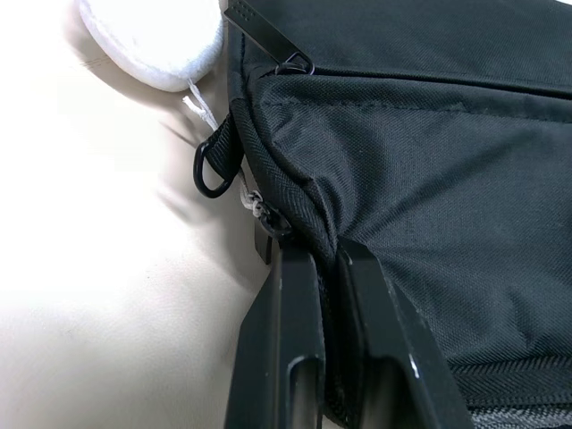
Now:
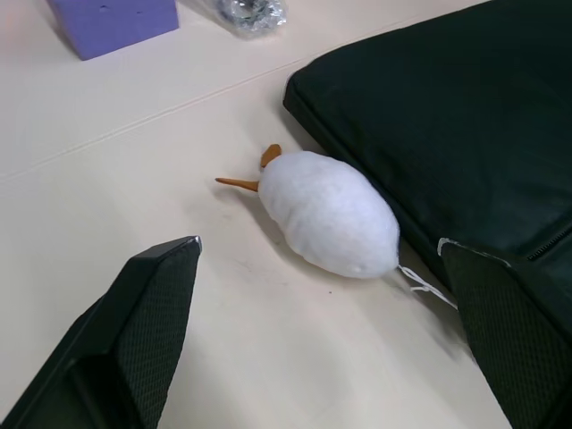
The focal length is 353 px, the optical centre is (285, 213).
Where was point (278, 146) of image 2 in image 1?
out of view
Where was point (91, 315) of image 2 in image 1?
on the gripper
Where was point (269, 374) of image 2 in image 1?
out of view
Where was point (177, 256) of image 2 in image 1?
on the gripper
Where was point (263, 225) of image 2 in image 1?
out of view
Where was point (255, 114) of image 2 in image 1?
out of view
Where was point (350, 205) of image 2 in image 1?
out of view
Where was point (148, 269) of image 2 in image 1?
on the gripper
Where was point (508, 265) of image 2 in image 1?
on the gripper
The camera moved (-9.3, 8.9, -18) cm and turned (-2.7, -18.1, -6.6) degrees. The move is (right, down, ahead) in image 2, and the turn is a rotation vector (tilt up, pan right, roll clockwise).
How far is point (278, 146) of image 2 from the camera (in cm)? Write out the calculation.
Match in image 1: out of view, so can't triangulate
Estimated depth ≈ 26.6 cm
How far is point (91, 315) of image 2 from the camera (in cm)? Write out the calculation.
Match in image 1: it moves with the camera, so can't triangulate
Estimated depth ≈ 6.4 cm
